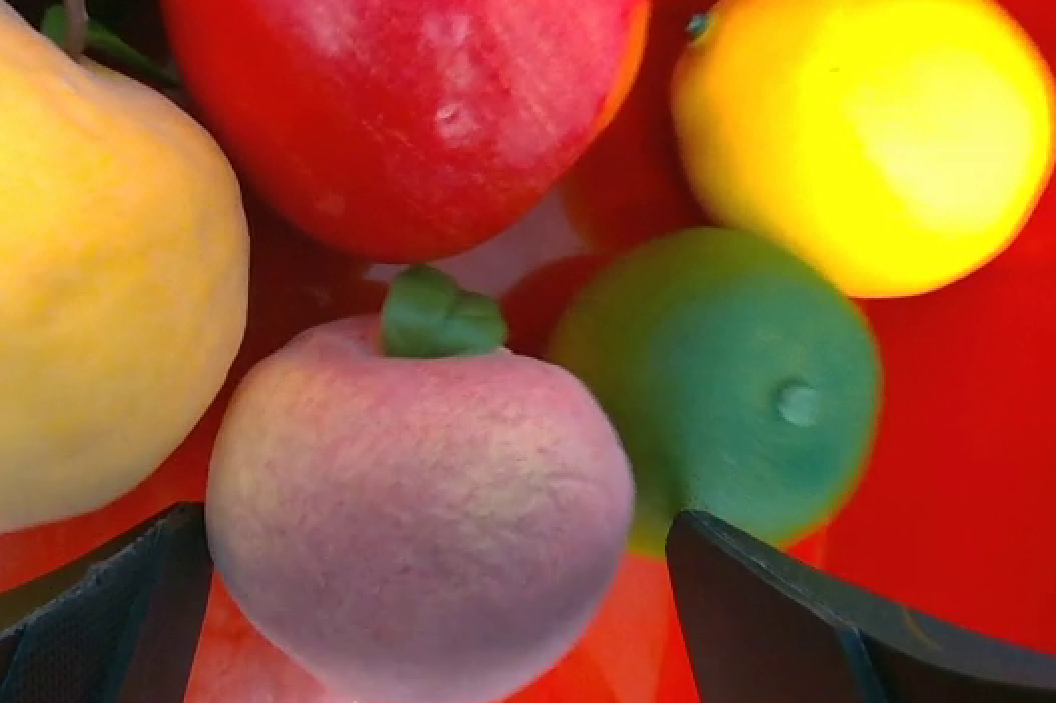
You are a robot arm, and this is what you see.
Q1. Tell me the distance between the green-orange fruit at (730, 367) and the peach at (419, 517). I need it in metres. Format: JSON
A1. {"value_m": 0.074}

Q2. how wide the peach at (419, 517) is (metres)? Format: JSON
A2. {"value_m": 0.067}

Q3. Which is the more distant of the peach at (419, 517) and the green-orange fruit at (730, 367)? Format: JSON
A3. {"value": "green-orange fruit"}

